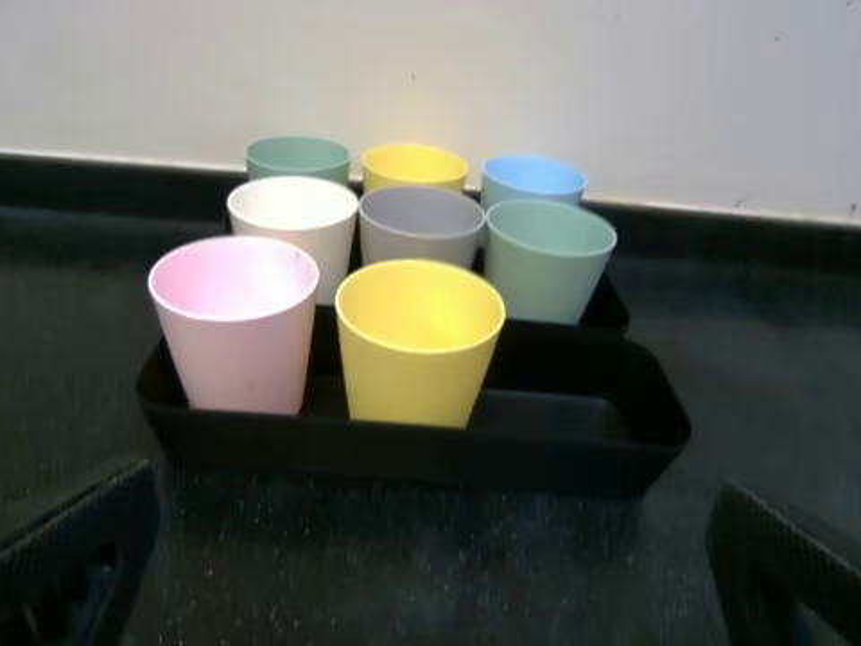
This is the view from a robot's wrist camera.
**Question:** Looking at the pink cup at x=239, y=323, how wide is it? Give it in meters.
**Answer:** 0.067m

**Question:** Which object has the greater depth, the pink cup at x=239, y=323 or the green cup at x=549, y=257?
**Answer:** the green cup

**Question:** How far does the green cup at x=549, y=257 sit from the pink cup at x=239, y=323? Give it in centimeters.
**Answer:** 16.3cm

